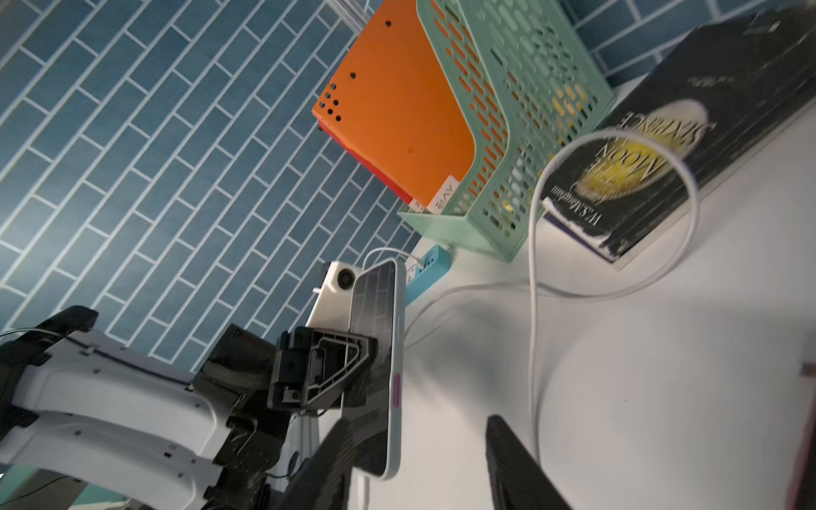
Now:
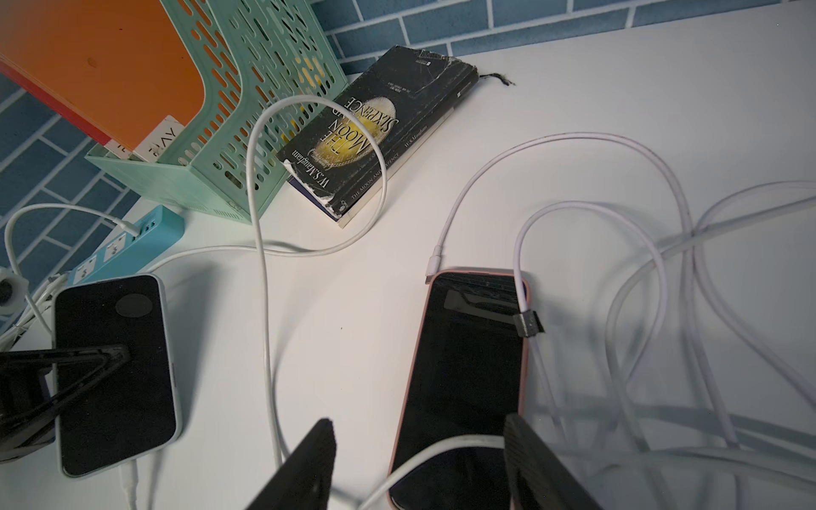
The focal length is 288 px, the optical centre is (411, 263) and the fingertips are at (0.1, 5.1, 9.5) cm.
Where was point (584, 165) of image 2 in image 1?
out of view
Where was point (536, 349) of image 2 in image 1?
out of view
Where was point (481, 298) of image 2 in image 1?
out of view
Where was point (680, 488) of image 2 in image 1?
out of view
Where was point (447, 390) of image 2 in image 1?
out of view
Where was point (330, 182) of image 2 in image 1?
[604, 218]
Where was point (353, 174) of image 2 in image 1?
[638, 206]
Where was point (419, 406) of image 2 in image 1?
out of view
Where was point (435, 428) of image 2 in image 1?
out of view
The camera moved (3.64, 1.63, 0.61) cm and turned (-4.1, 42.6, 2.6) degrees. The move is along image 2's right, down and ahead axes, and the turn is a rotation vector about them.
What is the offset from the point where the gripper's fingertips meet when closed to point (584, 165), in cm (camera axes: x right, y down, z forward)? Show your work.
Same point in image 1: out of view, so can't triangulate
Depth by eye: about 24.5 cm
Right of the camera: about 14.7 cm
Down from the camera: about -7.8 cm
From the fingertips = (right, down, depth) - fingertips = (14.7, -7.8, 24.5) - (0.1, 5.1, 9.5) = (14.6, -12.9, 15.0) cm
Would closing now pinch that exact spot? no
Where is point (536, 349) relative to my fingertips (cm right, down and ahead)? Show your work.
Same point in image 1: out of view, so can't triangulate
Depth by eye: about 17.9 cm
Right of the camera: about 7.8 cm
Down from the camera: about 4.9 cm
From the fingertips = (right, down, depth) - fingertips = (7.8, 4.9, 17.9) - (0.1, 5.1, 9.5) = (7.7, -0.2, 8.4) cm
Would closing now pinch that exact spot? no
